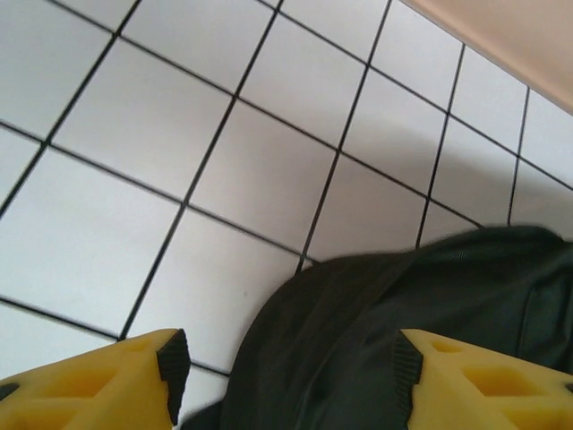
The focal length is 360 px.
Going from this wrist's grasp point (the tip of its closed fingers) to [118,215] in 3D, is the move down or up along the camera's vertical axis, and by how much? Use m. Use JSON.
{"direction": "up", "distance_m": 0.035}

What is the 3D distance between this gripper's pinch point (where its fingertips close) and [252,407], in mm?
144

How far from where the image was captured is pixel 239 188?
278 millimetres

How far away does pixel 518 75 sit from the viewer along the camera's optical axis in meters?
0.42

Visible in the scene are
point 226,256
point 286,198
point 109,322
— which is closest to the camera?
point 109,322

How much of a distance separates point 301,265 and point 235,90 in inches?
6.05

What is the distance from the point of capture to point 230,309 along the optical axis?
257 mm

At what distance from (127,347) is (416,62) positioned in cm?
38.6

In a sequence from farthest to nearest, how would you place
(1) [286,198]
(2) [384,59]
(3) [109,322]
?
(2) [384,59]
(1) [286,198]
(3) [109,322]

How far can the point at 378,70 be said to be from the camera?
0.35 meters

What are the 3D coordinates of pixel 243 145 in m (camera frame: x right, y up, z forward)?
(-0.034, 0.058, 0.286)

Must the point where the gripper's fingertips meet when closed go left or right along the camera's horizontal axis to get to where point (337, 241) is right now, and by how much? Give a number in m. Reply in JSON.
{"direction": "right", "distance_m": 0.042}

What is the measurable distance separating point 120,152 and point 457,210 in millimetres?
304

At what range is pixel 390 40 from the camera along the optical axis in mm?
360

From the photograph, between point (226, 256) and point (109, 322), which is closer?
point (109, 322)

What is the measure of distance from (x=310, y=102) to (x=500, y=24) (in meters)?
0.26

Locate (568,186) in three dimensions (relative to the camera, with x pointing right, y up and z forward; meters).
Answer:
(0.328, 0.035, 0.406)

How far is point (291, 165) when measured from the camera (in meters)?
0.30

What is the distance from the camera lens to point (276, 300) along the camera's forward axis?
262 millimetres

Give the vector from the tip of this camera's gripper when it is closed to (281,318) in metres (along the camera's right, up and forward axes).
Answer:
(-0.004, -0.036, 0.153)

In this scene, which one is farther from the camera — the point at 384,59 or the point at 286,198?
the point at 384,59

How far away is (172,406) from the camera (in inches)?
3.28

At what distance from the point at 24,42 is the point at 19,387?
0.902ft

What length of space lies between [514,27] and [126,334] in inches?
19.25

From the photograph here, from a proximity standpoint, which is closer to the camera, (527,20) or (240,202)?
(240,202)

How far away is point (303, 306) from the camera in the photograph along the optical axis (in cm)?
24.5

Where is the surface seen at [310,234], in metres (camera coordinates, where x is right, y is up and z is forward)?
(0.021, -0.014, 0.289)
